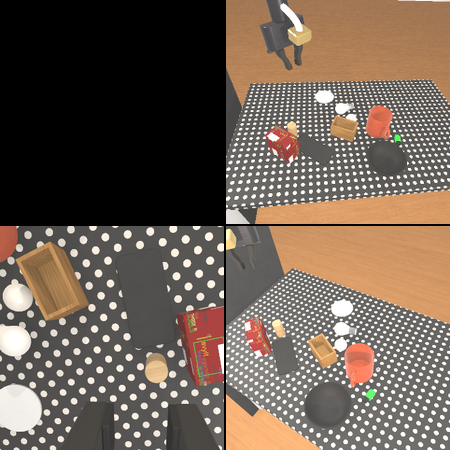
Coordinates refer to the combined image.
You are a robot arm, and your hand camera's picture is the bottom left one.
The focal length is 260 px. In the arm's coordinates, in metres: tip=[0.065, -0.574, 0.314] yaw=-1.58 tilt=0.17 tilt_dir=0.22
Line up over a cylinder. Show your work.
Cylinder: pixel (156, 368)
Spot straight below the gripper: (150, 334)
Gap right in the image ≈ 0.010 m
Gap up in the image ≈ -0.042 m
Image right, in the arm's axes = (cos(yaw), sin(yaw)) = (cos(-1.58), sin(-1.58)) = (-0.009, -1.000)
Image up, in the arm's axes = (-sin(yaw), cos(yaw)) = (1.000, -0.009)
Move = gap right × image right + gap up × image up = 0.010 × (-0.009, -1.000) + (-0.042) × (1.000, -0.009) = (-0.042, -0.010) m
Target = tip + move = (0.065, -0.574) + (-0.042, -0.010) = (0.023, -0.584) m
Distance to move = √((-0.042)² + (-0.010)²) = 0.043 m
Lined up before the move (within 0.02 m)? 0.043 ≥ 0.02, so no
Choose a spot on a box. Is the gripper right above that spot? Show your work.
Box: pixel (208, 345)
Spot straight below the gripper: (150, 334)
Gap right in the image ≈ 0.072 m
Gap up in the image ≈ -0.002 m
Image right, in the arm's axes = (cos(yaw), sin(yaw)) = (cos(-1.58), sin(-1.58)) = (-0.009, -1.000)
Image up, in the arm's axes = (-sin(yaw), cos(yaw)) = (1.000, -0.009)
Move = gap right × image right + gap up × image up = 0.072 × (-0.009, -1.000) + (-0.002) × (1.000, -0.009) = (-0.003, -0.072) m
Target = tip + move = (0.065, -0.574) + (-0.003, -0.072) = (0.062, -0.646) m
Distance to move = √((-0.003)² + (-0.072)²) = 0.072 m
Lined up (within 0.02 m)? 0.072 ≥ 0.02, so no
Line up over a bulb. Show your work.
Bulb: pixel (6, 337)
Spot straight below the gripper: (150, 334)
Gap right in the image ≈ -0.215 m
Gap up in the image ≈ -0.006 m
Image right, in the arm's axes = (cos(yaw), sin(yaw)) = (cos(-1.58), sin(-1.58)) = (-0.009, -1.000)
Image up, in the arm's axes = (-sin(yaw), cos(yaw)) = (1.000, -0.009)
Move = gap right × image right + gap up × image up = -0.215 × (-0.009, -1.000) + (-0.006) × (1.000, -0.009) = (-0.004, 0.215) m
Target = tip + move = (0.065, -0.574) + (-0.004, 0.215) = (0.061, -0.359) m
Distance to move = √((-0.004)² + 0.215²) = 0.215 m
Lined up before the move (within 0.02 m)? 0.215 ≥ 0.02, so no
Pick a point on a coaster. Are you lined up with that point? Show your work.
Coaster: pixel (17, 408)
Spot straight below the gripper: (150, 334)
Gap right in the image ≈ -0.230 m
Gap up in the image ≈ -0.136 m
Image right, in the arm's axes = (cos(yaw), sin(yaw)) = (cos(-1.58), sin(-1.58)) = (-0.009, -1.000)
Image up, in the arm's axes = (-sin(yaw), cos(yaw)) = (1.000, -0.009)
Move = gap right × image right + gap up × image up = -0.230 × (-0.009, -1.000) + (-0.136) × (1.000, -0.009) = (-0.134, 0.231) m
Target = tip + move = (0.065, -0.574) + (-0.134, 0.231) = (-0.069, -0.343) m
Distance to move = √((-0.134)² + 0.231²) = 0.267 m
Lined up (within 0.02 m)? 0.267 ≥ 0.02, so no
